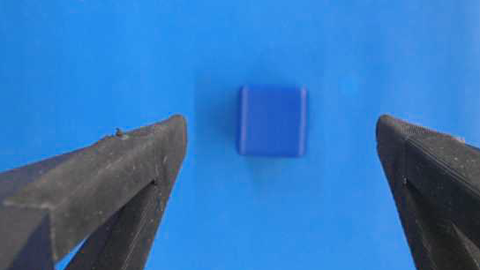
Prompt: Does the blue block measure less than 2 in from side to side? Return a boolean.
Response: true

